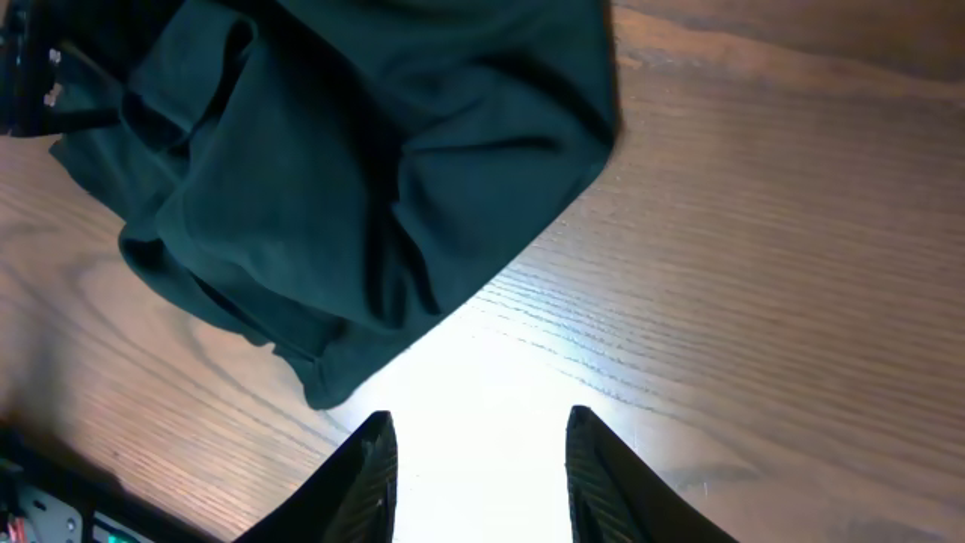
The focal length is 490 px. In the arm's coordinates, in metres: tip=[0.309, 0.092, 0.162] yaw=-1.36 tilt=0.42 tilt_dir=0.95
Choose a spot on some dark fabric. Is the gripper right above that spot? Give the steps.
Dark fabric: pixel (359, 141)
Going straight down, the gripper lands at: (573, 296)
Offset right in the picture: about -0.109 m
Offset up in the picture: about 0.080 m
Picture right, in the arm's axes = (cos(yaw), sin(yaw)) = (cos(-1.36), sin(-1.36)) = (0.209, -0.978)
Picture up, in the arm's axes = (-sin(yaw), cos(yaw)) = (0.978, 0.209)
Move = offset right * picture right + offset up * picture up = -0.109 * (0.209, -0.978) + 0.080 * (0.978, 0.209) = (0.055, 0.123) m
Goal = tip + move = (0.309, 0.092) + (0.055, 0.123) = (0.364, 0.215) m
Length of the move = sqrt(0.055^2 + 0.123^2) = 0.135 m
Lined up (within 0.02 m)? 0.135 >= 0.02, so no
